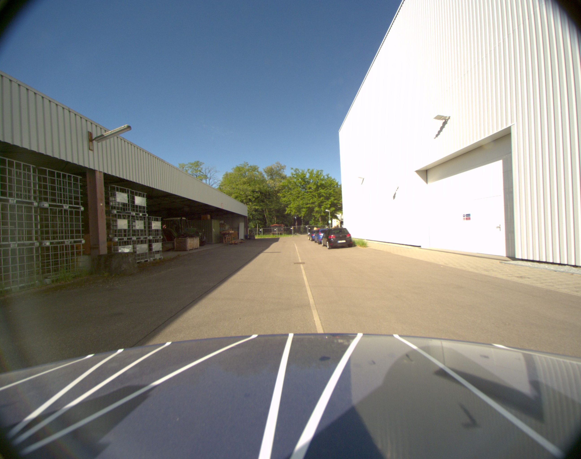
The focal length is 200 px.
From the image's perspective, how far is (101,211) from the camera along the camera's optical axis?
7764 millimetres

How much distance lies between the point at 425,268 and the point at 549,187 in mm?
3782

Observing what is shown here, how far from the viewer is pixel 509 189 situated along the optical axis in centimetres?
719

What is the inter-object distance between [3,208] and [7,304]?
2416 millimetres

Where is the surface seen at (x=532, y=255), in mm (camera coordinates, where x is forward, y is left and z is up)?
(6029, -7109, -697)

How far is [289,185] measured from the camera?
43.4 meters

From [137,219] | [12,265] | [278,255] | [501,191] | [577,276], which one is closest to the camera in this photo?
[577,276]

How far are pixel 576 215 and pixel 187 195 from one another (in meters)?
17.1

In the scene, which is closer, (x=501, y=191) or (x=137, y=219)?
(x=501, y=191)

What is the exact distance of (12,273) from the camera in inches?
249

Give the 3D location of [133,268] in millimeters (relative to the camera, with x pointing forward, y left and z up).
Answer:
(7774, 6041, -1387)

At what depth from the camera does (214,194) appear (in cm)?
1923

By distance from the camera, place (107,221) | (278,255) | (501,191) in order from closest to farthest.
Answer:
(501,191), (107,221), (278,255)

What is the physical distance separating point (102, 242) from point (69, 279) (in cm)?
168

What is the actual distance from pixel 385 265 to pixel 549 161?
17.3 feet

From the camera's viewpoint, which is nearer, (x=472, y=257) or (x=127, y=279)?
(x=127, y=279)

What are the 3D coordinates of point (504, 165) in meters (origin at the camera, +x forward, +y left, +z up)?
(7.33, -7.63, 2.36)

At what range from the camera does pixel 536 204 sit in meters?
5.87

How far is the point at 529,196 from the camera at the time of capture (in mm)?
6041

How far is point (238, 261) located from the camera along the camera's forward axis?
10.7 meters

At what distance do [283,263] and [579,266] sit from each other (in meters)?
9.10

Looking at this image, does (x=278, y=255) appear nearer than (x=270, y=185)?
Yes

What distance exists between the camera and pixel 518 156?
6277 millimetres
